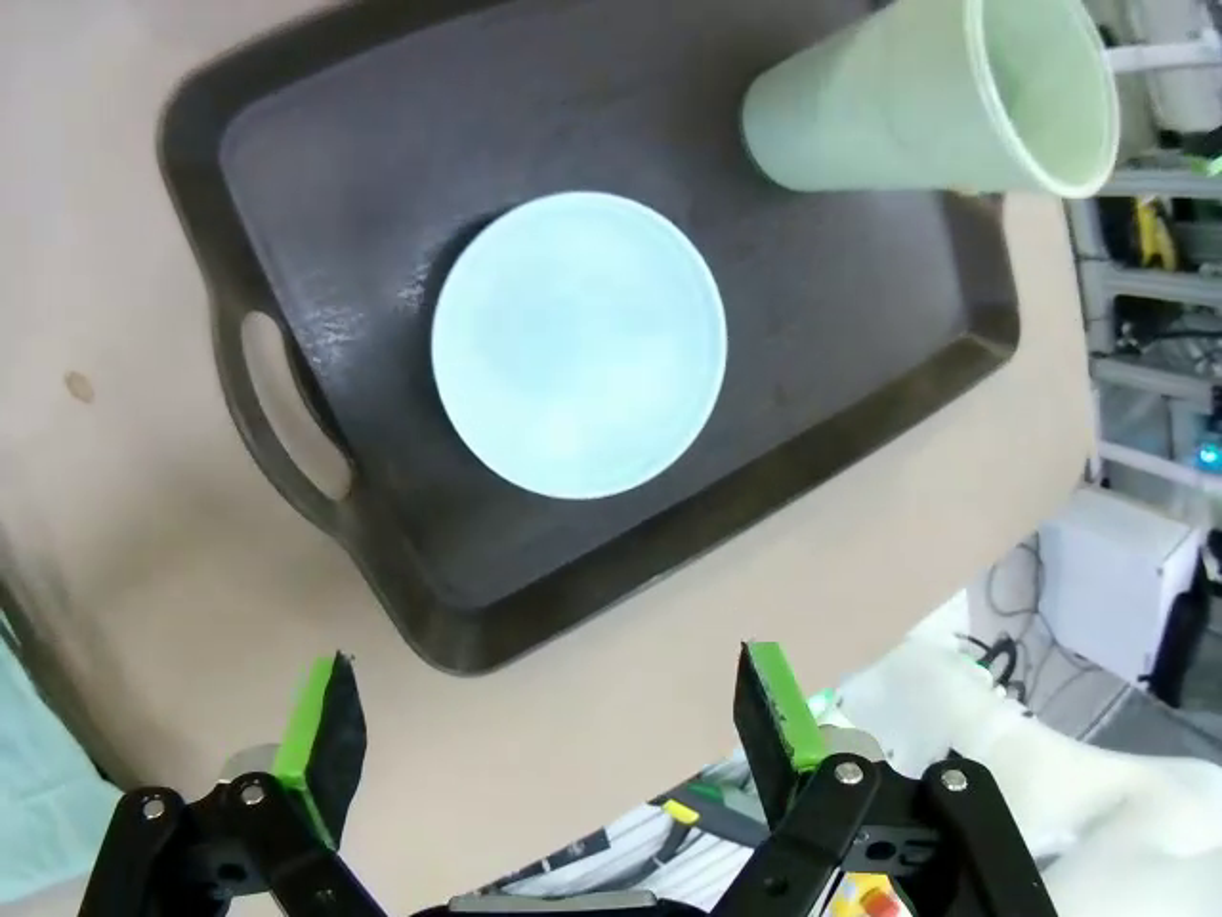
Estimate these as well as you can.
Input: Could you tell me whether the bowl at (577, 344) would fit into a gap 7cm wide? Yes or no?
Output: no
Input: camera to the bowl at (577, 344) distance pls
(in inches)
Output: 9.8in
